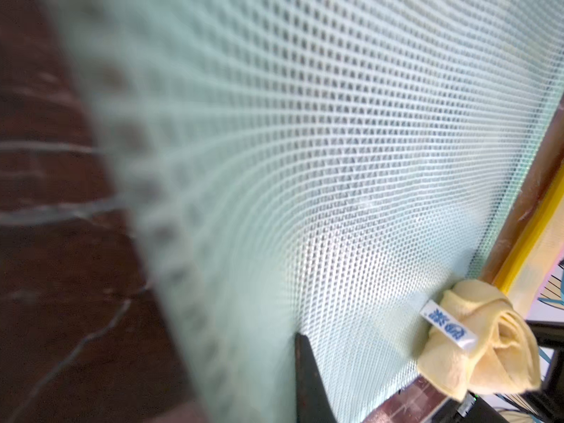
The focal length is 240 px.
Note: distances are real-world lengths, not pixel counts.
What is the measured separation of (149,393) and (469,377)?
18.3 centimetres

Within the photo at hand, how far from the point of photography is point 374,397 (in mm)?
171

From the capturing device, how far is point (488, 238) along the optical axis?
0.175 meters

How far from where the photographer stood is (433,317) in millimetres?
155

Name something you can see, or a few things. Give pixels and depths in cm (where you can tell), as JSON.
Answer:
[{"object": "cloth", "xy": [487, 348], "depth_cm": 14.5}, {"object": "mesh", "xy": [322, 184]}]

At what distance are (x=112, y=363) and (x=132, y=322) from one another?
0.012 meters

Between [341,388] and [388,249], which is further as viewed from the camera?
[341,388]

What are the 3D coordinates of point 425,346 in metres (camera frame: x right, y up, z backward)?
(0.108, -0.095, -0.172)

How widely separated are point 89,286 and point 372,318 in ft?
0.400

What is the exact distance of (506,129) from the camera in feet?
0.396

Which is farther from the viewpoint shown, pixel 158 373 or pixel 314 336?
pixel 314 336

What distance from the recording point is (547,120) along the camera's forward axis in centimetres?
14.6

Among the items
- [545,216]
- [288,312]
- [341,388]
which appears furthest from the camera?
[545,216]

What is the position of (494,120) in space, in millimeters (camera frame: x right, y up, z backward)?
(104, 42, -110)

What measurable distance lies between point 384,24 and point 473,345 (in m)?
0.176

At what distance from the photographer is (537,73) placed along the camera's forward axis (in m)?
0.116

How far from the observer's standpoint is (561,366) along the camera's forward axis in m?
0.159

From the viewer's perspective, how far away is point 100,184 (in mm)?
50
